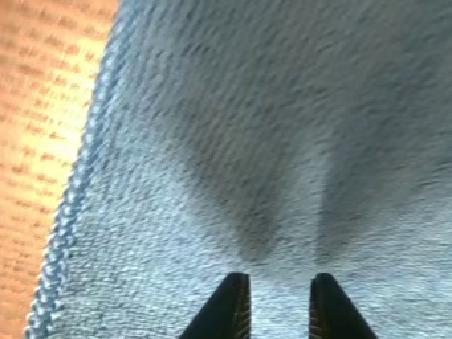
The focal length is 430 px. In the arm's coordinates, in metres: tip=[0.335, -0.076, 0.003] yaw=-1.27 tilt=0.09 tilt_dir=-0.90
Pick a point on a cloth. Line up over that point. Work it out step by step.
Cloth: at (395, 109)
Spot straight below the gripper: (268, 256)
Offset right in the image ≈ 0.028 m
Offset up in the image ≈ 0.039 m
Image right, in the arm's axes = (cos(yaw), sin(yaw)) = (cos(-1.27), sin(-1.27)) = (0.296, -0.955)
Image up, in the arm's axes = (-sin(yaw), cos(yaw)) = (0.955, 0.296)
Move = offset right · image right + offset up · image up = 0.028 · (0.296, -0.955) + 0.039 · (0.955, 0.296) = (0.046, -0.015) m
Target = tip + move = (0.335, -0.076) + (0.046, -0.015) = (0.381, -0.091) m
Distance to move = √(0.046² + (-0.015)²) = 0.048 m
Lined up to begin with (within 0.02 m)? 0.048 ≥ 0.02, so no
